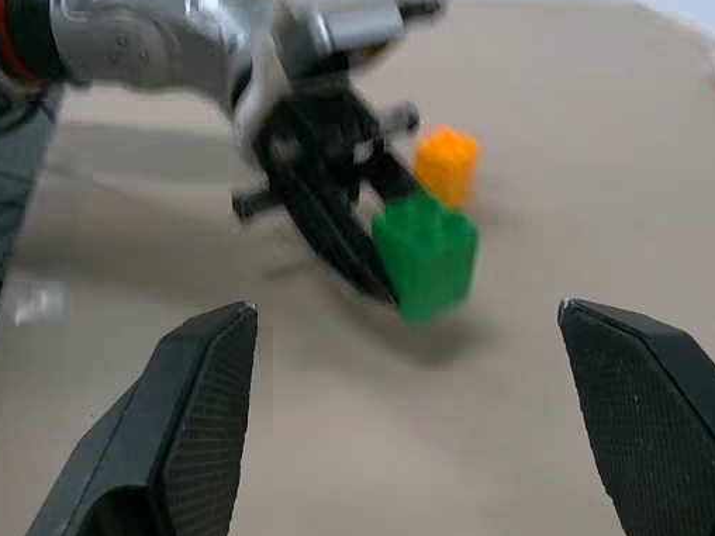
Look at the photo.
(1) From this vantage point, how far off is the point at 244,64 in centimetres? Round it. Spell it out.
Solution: Twenty-seven centimetres
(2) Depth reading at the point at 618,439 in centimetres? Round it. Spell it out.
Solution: Eight centimetres
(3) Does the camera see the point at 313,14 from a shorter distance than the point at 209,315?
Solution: No
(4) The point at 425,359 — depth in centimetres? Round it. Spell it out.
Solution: Twenty-five centimetres
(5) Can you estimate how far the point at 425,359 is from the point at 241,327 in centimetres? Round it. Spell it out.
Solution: Seventeen centimetres
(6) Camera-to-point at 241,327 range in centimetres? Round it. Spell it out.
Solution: Nine centimetres
